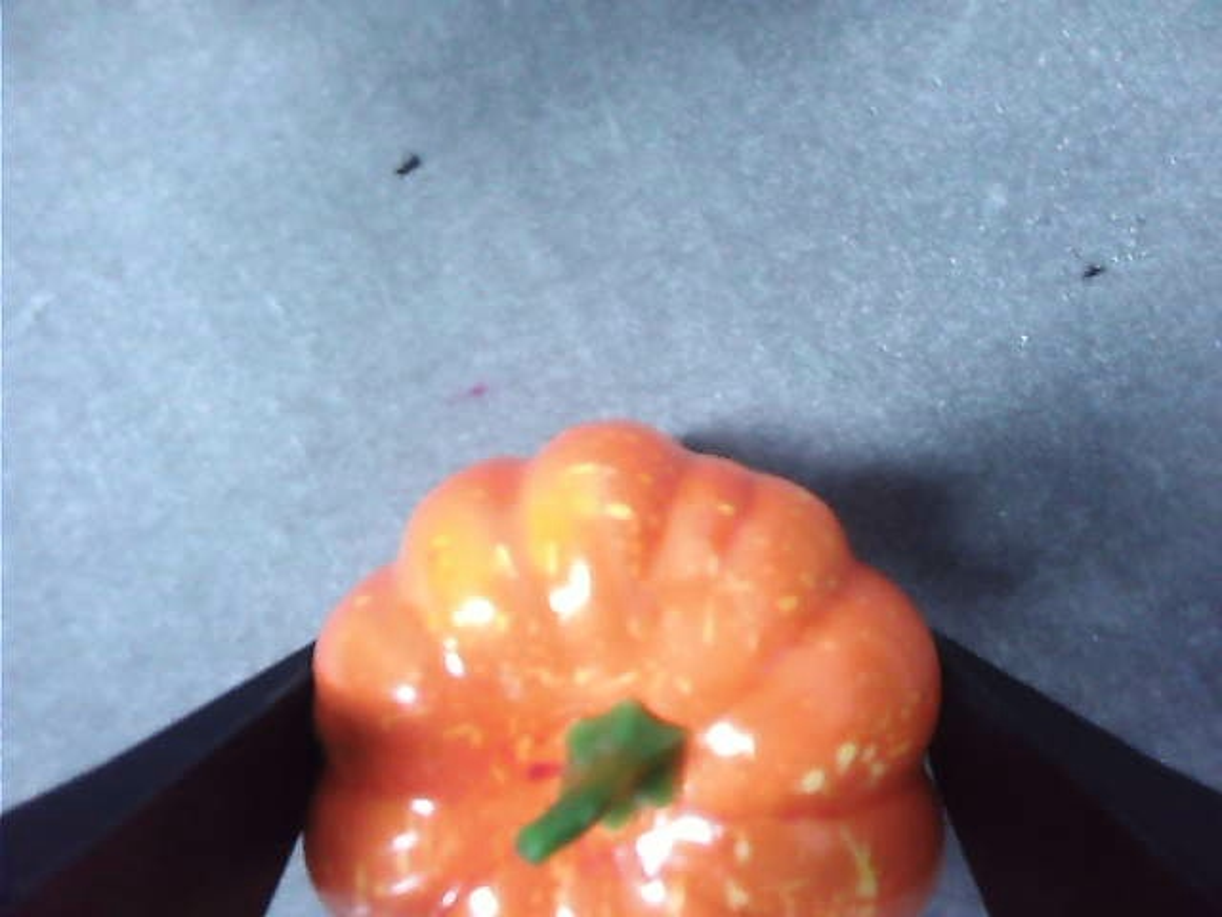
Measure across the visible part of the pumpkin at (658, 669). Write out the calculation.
Physical size ≈ 7.2 cm
Edge pixels: (316, 669), (938, 669)
Size in pixels = 938 - 316 = 622 px
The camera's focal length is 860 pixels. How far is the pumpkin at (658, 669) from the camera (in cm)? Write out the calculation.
Distance = focal length * physical size / size in pixels = 860 * 7.2 / 622 = 10.0 cm
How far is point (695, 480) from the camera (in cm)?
10.3
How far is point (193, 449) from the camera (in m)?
0.151
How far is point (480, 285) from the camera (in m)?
0.152
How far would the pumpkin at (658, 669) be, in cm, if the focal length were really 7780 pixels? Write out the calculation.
Distance = focal length * physical size / size in pixels = 7780 * 7.2 / 622 = 90.1 cm
